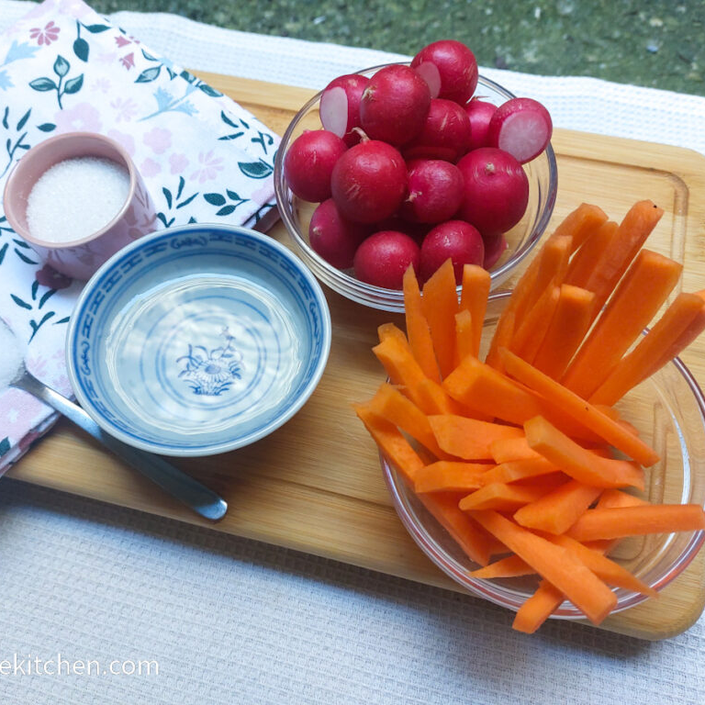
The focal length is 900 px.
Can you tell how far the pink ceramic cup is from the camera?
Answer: approx. 39.1 centimeters
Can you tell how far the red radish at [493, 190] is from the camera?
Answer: approx. 36.7 centimeters
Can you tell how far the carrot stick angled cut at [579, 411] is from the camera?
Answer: approx. 32.6 centimeters
